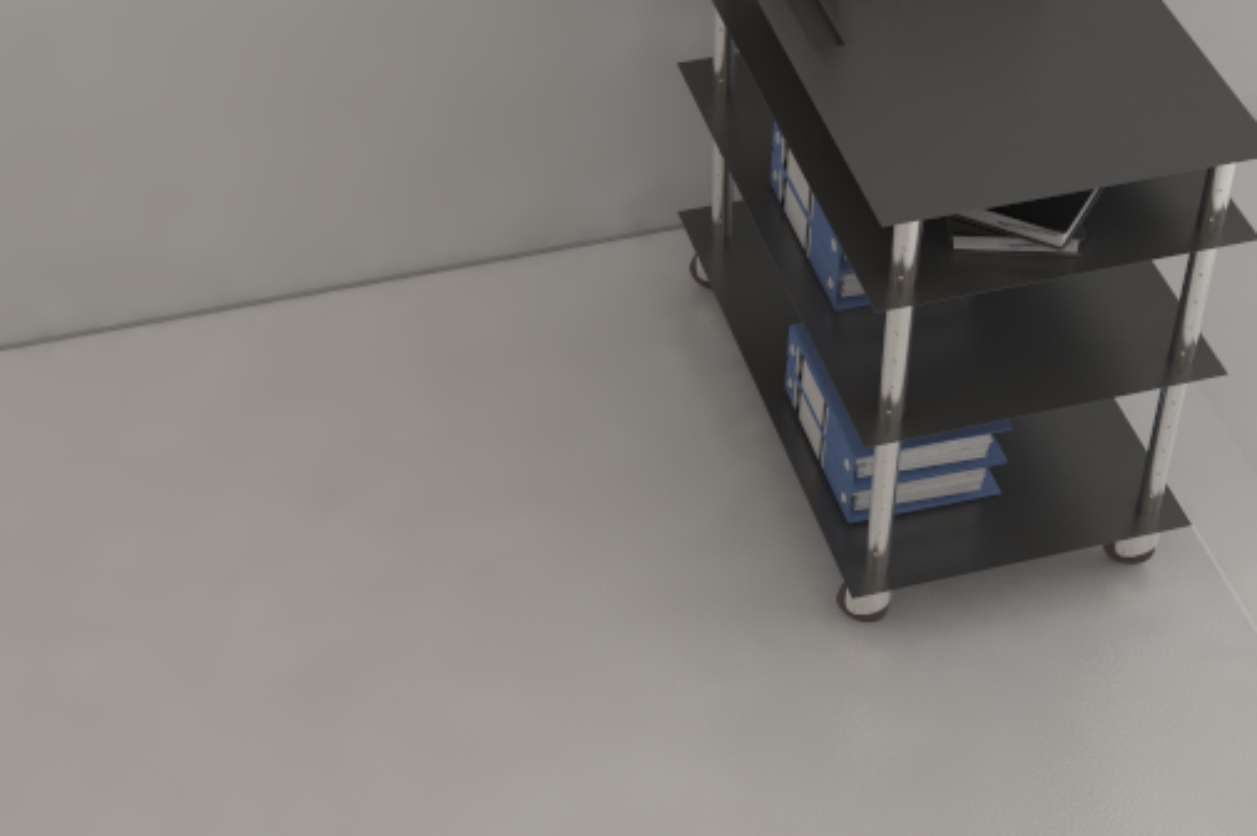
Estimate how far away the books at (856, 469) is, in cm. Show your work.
Opposite edges: (788, 377), (1003, 465)
Actual size: about 37.8 cm
Size in pixels = sqrt((1003 - 788)^2 + (465 - 377)^2) = 232 px
Focal length: about 2210 px
Depth = focal length * actual size / size in pixels = 2210 * 37.8 / 232 = 360.1 cm
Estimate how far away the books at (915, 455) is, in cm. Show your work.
Opposite edges: (786, 357), (1004, 461)
Actual size: about 38.6 cm
Size in pixels = sqrt((1004 - 786)^2 + (461 - 357)^2) = 242 px
Depth = focal length * actual size / size in pixels = 2210 * 38.6 / 242 = 352.5 cm
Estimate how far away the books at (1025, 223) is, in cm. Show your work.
Opposite edges: (951, 231), (1094, 203)
Actual size: about 20.3 cm
Size in pixels = sqrt((1094 - 951)^2 + (231 - 203)^2) = 146 px
Depth = focal length * actual size / size in pixels = 2210 * 20.3 / 146 = 307.3 cm
